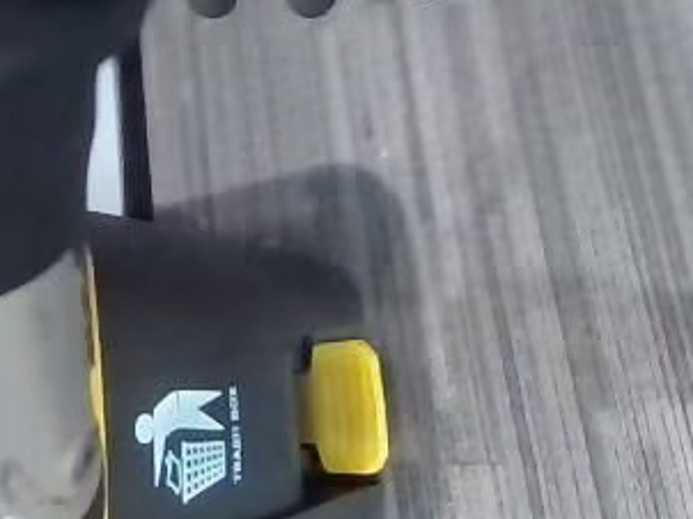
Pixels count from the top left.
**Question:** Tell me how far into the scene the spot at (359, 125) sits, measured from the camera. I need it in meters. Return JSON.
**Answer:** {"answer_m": 0.756}

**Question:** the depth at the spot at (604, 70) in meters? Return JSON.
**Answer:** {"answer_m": 0.635}

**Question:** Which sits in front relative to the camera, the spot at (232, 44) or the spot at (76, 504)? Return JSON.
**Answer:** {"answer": "spot at (76, 504)"}

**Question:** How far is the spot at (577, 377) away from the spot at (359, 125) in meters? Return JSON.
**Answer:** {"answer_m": 0.323}

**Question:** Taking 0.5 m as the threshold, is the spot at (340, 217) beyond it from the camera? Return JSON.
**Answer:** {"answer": true}

